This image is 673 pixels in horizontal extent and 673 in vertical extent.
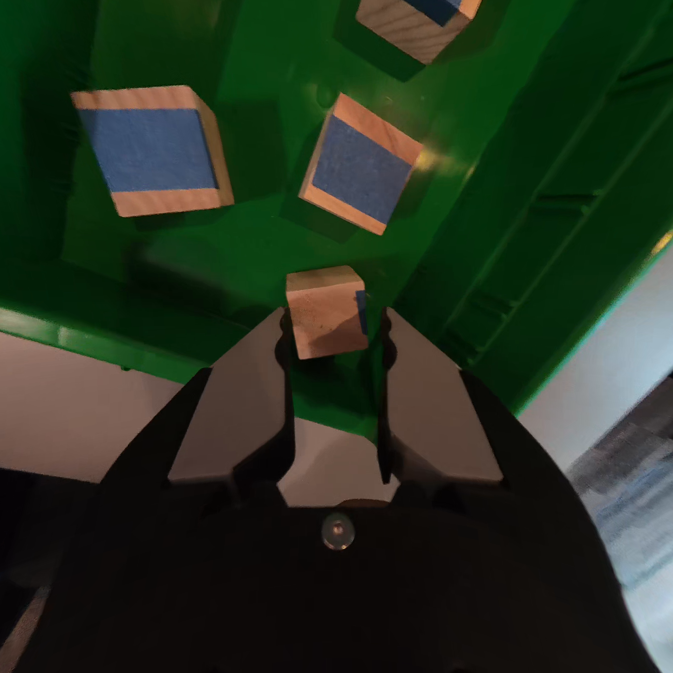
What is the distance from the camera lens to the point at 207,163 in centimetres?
10.9

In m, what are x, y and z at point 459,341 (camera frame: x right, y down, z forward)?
(0.060, 0.003, 0.137)

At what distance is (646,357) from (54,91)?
42.7 centimetres

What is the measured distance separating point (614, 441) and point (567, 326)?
219.0cm

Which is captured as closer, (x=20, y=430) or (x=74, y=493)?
(x=20, y=430)

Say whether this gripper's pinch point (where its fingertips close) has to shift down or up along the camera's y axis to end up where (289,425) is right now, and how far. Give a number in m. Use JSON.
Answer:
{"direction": "down", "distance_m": 0.038}

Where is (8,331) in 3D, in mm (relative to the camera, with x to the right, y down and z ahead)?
(-133, -2, 115)

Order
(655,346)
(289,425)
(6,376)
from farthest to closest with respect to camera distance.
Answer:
1. (655,346)
2. (6,376)
3. (289,425)

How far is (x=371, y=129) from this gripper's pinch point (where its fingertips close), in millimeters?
80

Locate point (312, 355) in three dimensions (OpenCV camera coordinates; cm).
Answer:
(-1.3, 1.0, 15.4)

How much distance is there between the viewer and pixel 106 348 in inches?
4.89

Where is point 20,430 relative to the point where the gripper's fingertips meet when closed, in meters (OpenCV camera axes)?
(-0.210, 0.077, 0.035)

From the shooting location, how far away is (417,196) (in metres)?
0.163

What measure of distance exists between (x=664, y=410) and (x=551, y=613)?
7.675ft

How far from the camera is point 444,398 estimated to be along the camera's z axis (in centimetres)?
8.2

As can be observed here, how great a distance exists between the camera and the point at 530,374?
106mm

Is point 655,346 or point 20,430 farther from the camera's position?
point 655,346

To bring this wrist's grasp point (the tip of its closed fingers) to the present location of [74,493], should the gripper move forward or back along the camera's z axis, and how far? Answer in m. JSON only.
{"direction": "forward", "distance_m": 0.148}

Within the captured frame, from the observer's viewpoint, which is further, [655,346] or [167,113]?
[655,346]

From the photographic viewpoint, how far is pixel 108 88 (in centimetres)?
12.3

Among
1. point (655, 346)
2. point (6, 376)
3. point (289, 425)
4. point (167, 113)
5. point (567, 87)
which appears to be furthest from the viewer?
point (655, 346)

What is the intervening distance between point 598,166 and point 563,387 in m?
0.209

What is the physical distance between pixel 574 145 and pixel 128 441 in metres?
0.307

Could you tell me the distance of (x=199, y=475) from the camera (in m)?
0.062

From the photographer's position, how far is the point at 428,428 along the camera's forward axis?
73 mm

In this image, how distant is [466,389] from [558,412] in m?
0.253

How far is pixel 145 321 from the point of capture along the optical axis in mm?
141
